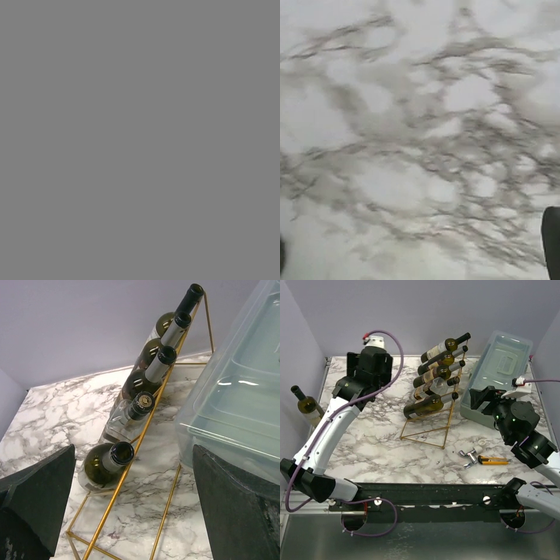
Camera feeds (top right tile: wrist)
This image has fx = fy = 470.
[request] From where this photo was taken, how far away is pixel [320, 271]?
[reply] 487 millimetres
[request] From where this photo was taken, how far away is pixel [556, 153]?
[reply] 454 millimetres
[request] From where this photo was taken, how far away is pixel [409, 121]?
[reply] 504 millimetres
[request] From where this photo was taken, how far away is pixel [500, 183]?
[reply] 461 millimetres
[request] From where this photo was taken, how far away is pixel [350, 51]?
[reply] 546 millimetres
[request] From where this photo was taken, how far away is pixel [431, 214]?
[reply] 471 millimetres
